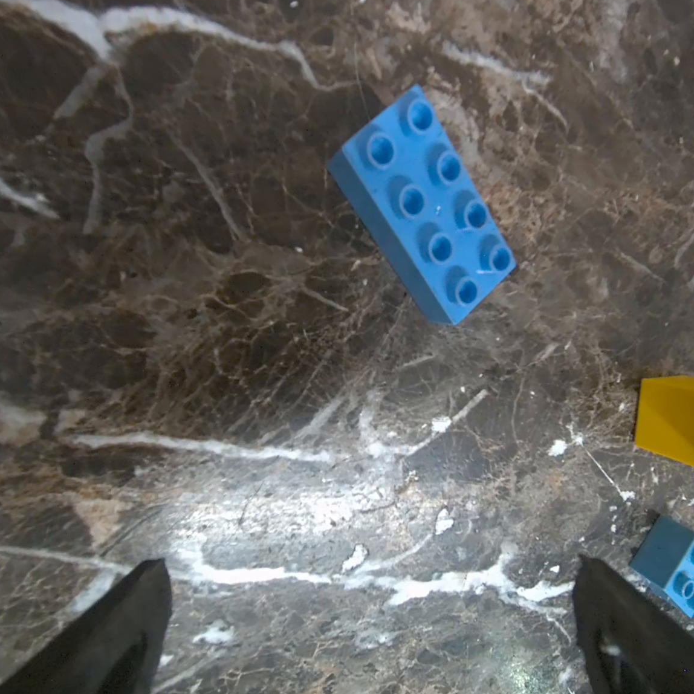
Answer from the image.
Scrolling through this picture from its lower end, which of the small blue brick near [397, 168] or the yellow brick near [675, 402] do you come across first?
the yellow brick

Suppose a straight sweep across the picture passes the yellow brick near [675, 402] and then the small blue brick near [397, 168]. Does it end on the right or left side?
left

Cutting a strip off one side of this photo to lose the yellow brick near [675, 402] but keep the small blue brick near [397, 168], which side should I cut, right or left?
right

